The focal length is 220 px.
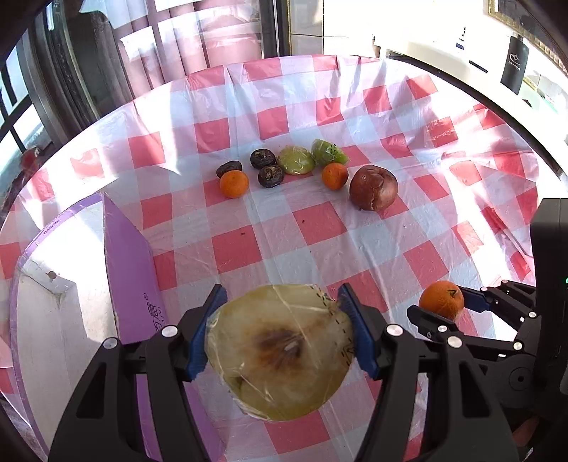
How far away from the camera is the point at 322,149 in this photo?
29.8cm

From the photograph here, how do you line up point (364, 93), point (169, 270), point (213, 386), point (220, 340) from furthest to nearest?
point (364, 93)
point (169, 270)
point (213, 386)
point (220, 340)

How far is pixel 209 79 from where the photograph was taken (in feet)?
0.803

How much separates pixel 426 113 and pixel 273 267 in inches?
15.83

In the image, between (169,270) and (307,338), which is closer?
(307,338)

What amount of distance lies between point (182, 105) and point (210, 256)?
221 mm

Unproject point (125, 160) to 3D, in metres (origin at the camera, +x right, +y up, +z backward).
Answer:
(-0.248, 0.115, -0.265)

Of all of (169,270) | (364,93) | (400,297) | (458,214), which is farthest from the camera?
(364,93)

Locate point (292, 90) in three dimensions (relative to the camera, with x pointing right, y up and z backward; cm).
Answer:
(1.7, 23.9, -30.9)

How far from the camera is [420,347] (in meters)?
0.067

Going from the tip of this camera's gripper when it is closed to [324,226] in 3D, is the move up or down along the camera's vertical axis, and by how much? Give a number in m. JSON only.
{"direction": "up", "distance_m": 0.045}

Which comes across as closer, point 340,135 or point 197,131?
point 197,131

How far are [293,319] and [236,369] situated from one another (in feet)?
0.105

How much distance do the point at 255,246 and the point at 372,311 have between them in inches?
7.69

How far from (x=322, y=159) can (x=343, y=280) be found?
178 mm

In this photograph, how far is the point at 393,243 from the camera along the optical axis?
0.260 meters

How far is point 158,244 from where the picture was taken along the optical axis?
0.276 m

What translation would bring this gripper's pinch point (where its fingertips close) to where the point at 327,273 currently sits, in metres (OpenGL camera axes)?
(0.051, -0.010, -0.115)

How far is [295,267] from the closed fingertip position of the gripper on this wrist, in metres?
0.122

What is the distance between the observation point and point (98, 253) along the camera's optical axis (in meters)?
0.236

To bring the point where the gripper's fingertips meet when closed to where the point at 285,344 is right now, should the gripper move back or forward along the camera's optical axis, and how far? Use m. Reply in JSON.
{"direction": "back", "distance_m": 0.050}

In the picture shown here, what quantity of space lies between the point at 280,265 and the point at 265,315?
0.167 m

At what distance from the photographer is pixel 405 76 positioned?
0.310 meters

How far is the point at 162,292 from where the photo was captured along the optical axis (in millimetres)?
238

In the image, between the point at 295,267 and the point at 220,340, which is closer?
the point at 220,340

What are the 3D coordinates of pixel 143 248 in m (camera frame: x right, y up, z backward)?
(-0.177, -0.018, -0.238)

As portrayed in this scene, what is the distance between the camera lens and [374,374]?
6.4cm
